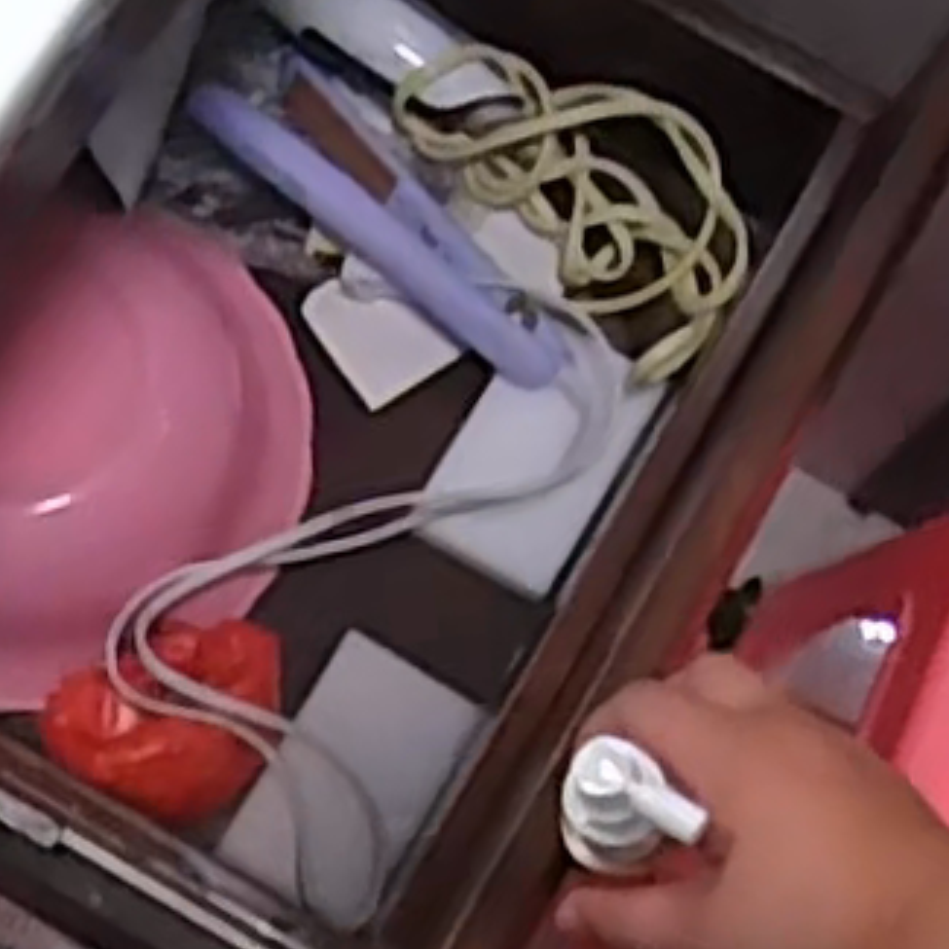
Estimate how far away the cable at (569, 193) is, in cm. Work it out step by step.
Opposite edges: (423, 62), (702, 348)
Actual span ≈ 15.9 cm
Apparent span = √((702 - 423)² + (348 - 62)²) = 400 px
Focal length ≈ 1850 px
Distance from the camera = focal length · actual span / apparent span = 1850 · 15.9 / 400 = 73.5 cm
